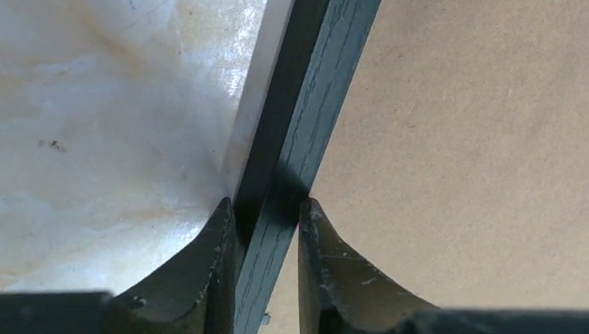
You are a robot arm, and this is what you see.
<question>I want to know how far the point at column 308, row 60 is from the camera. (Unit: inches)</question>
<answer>4.8 inches</answer>
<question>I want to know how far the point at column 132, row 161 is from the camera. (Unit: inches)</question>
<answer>5.0 inches</answer>
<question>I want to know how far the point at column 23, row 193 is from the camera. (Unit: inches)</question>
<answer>4.6 inches</answer>
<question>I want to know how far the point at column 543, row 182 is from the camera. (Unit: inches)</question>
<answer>8.4 inches</answer>
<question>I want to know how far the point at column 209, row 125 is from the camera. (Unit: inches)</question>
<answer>5.2 inches</answer>
